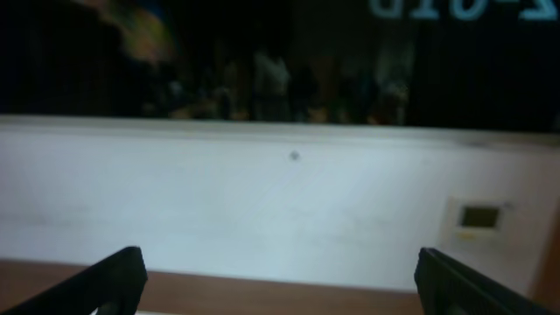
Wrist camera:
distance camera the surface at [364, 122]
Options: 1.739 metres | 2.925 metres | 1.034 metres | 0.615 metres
0.615 metres

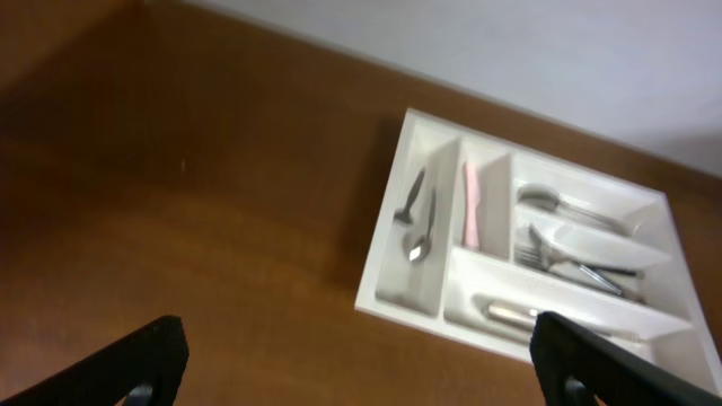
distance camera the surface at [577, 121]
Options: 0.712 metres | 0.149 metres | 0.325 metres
0.712 metres

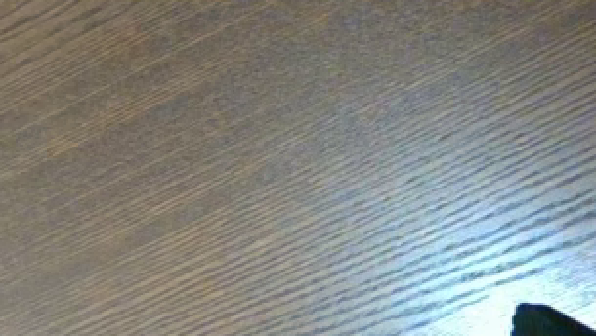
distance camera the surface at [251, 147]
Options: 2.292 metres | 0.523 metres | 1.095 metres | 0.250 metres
0.250 metres

